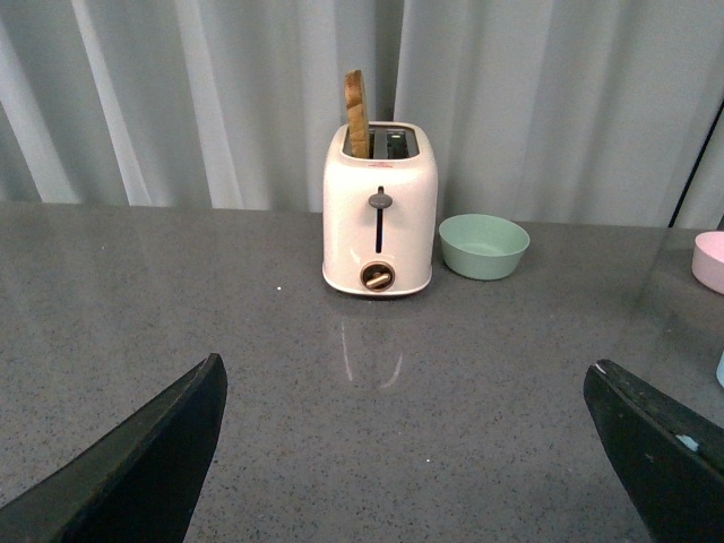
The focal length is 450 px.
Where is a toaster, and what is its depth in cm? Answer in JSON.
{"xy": [380, 198], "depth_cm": 45.3}
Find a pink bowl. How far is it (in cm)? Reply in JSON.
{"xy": [707, 265], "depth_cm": 57.5}
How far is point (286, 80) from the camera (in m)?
0.68
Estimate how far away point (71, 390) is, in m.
0.42
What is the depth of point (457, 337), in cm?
49.5
